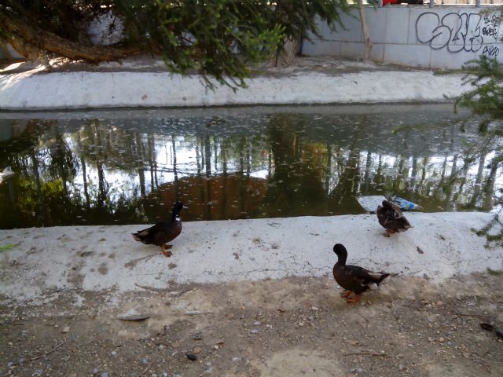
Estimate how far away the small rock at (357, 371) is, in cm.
412.9
